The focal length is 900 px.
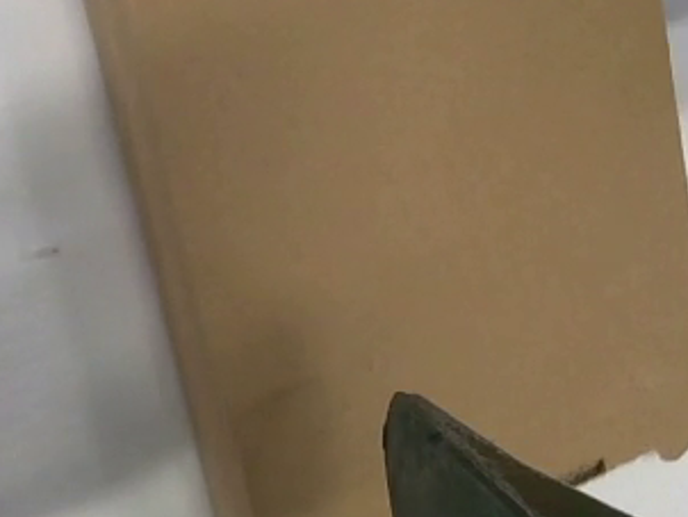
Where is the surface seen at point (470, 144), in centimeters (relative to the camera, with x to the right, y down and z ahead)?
(2.5, -2.4, 19.2)

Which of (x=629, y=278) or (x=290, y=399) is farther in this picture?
(x=629, y=278)

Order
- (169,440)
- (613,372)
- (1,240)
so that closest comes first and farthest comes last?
(1,240), (169,440), (613,372)

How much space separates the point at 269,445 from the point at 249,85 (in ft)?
0.23

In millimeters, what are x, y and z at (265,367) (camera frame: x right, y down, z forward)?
(-16, 21, 172)

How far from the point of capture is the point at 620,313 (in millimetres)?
218

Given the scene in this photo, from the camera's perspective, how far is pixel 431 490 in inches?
4.64

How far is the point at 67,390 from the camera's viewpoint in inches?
7.02

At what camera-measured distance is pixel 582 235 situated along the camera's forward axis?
210 millimetres

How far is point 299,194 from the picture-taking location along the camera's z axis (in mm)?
173

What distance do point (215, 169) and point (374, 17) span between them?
0.147 feet

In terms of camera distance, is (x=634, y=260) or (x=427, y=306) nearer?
(x=427, y=306)

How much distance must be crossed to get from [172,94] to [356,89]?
37 millimetres

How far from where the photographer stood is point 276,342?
0.17 metres

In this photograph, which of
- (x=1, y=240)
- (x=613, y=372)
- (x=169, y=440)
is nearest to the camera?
(x=1, y=240)

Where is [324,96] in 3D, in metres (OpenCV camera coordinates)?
(-0.004, -0.031, 0.174)

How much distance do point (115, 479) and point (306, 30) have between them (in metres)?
0.10

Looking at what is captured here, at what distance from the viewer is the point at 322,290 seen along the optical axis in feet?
0.58

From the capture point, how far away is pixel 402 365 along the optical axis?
0.611 feet

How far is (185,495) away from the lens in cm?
19.4

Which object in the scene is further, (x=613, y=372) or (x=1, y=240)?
(x=613, y=372)

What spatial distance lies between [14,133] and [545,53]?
0.372ft

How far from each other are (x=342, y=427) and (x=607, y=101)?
9.6 cm
